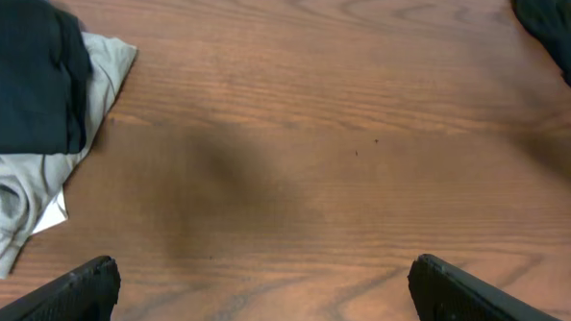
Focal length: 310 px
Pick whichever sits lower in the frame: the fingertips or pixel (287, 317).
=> Pixel (287, 317)
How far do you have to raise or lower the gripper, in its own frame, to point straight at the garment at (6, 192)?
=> Down by 6.6 cm
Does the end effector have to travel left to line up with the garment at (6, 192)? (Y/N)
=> Y
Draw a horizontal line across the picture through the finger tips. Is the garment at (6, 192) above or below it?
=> Above
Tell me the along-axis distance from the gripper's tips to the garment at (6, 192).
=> Approximately 15.0 cm
